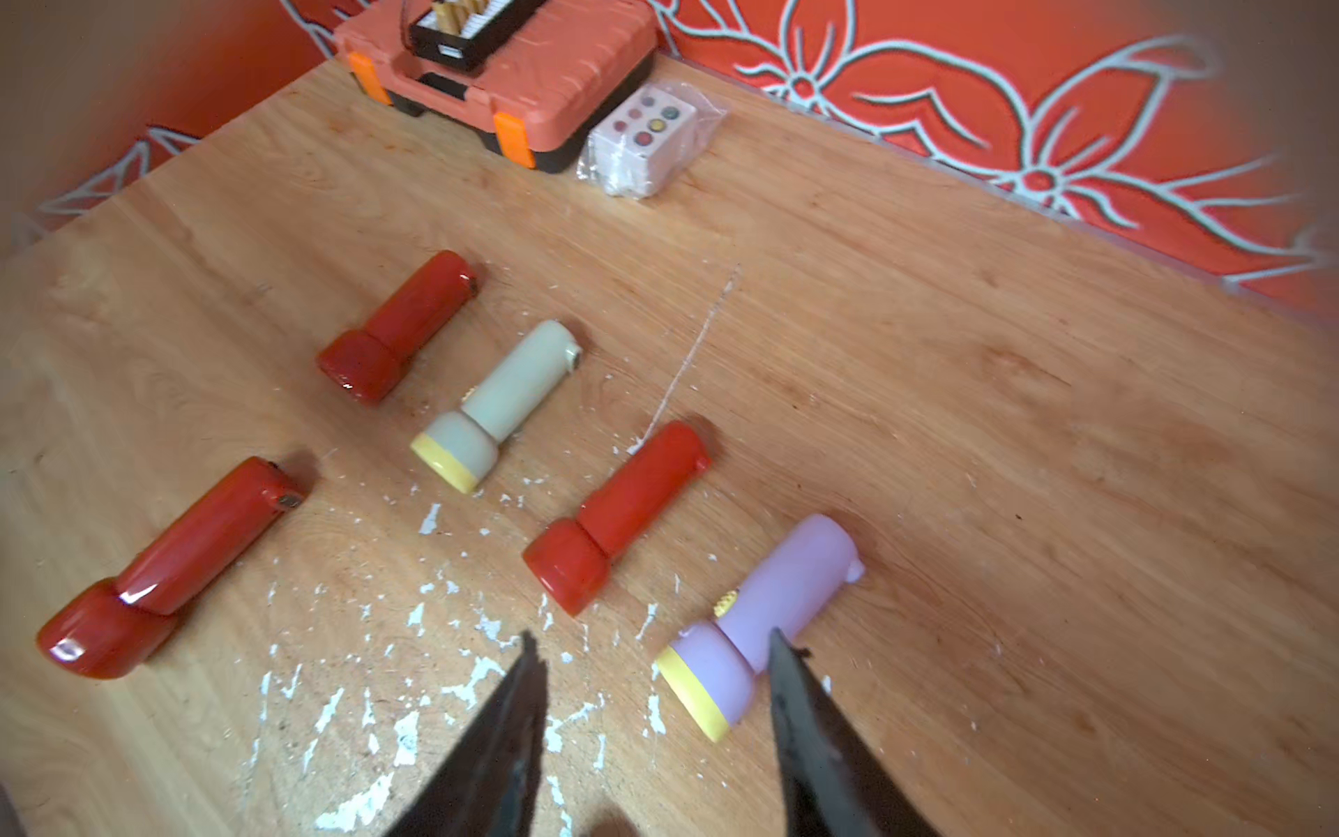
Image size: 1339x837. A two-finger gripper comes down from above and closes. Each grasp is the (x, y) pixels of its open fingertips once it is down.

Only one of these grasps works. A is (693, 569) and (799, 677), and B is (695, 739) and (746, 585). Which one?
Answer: A

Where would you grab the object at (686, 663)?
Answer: [[725, 571], [799, 662]]

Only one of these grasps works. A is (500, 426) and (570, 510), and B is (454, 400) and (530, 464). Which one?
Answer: B

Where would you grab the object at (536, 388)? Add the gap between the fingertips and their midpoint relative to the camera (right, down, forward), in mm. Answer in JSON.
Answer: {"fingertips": [[453, 393], [536, 464]], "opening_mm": 82, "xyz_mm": [-110, 12, 317]}

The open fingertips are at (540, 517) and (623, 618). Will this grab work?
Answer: Yes

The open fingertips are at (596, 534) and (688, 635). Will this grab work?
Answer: No

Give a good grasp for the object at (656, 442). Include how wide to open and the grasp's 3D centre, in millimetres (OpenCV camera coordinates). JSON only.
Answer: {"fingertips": [[598, 481], [658, 548]], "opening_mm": 55, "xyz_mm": [-18, 62, 294]}

